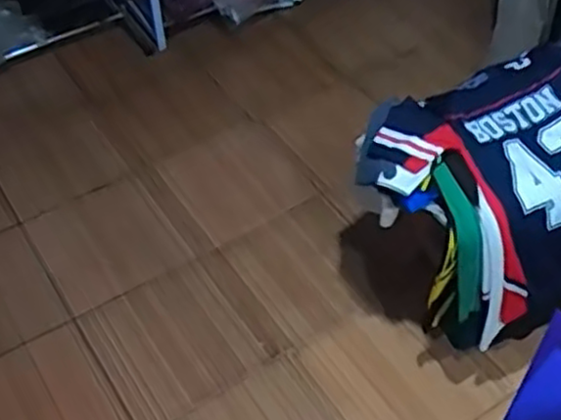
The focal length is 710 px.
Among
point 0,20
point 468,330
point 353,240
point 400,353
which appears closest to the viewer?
point 468,330

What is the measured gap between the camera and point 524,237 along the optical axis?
1.397m

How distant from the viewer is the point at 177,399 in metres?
1.721

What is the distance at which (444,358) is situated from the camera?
1682mm

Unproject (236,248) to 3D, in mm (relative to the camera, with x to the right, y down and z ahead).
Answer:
(-120, 104, 1919)

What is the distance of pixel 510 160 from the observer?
4.681 ft

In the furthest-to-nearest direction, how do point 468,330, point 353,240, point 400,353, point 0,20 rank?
point 0,20
point 353,240
point 400,353
point 468,330

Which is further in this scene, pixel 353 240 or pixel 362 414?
pixel 353 240

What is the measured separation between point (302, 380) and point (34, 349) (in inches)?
26.01

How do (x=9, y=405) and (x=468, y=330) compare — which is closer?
(x=468, y=330)

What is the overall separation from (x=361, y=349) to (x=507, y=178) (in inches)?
21.69

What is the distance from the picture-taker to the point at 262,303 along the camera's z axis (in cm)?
177.6

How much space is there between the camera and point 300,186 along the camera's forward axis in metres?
2.045

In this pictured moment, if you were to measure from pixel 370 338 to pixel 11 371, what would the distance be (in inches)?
34.86

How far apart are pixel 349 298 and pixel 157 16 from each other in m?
1.081

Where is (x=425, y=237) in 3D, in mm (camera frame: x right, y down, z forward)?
(351, 67, 1702)

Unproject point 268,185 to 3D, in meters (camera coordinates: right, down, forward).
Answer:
(-0.034, -0.070, 2.044)

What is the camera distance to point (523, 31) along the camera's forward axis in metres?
2.012

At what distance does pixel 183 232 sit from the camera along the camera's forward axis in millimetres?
2031

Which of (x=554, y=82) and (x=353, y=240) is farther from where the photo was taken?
(x=353, y=240)

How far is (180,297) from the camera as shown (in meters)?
1.806

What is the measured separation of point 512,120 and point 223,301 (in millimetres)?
822

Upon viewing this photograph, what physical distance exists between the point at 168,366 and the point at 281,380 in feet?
0.936
